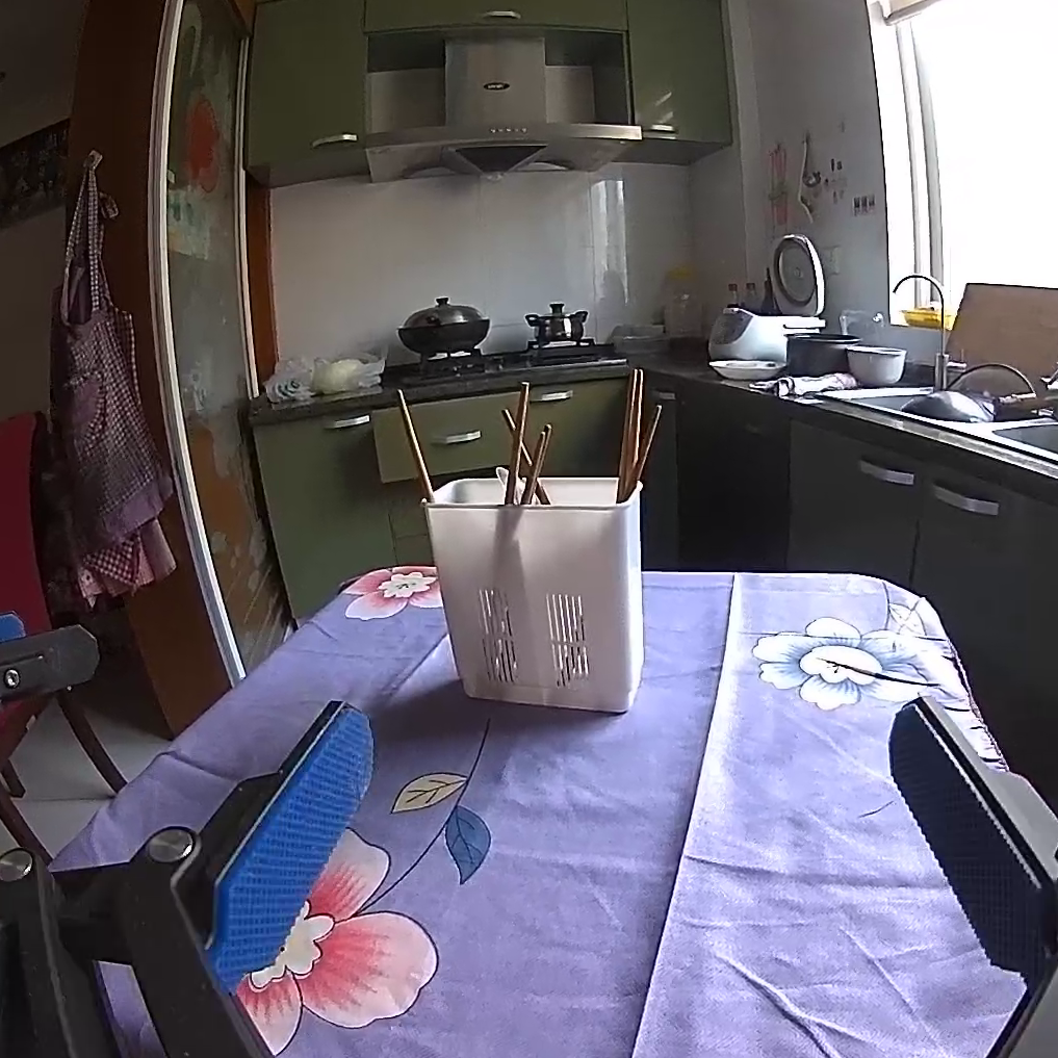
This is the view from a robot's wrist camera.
The white utensil holder seen at (544,616) is approximately 141 mm in width.
In the comparison between the hood and the white utensil holder seen at (544,616), the closer to the camera is the white utensil holder.
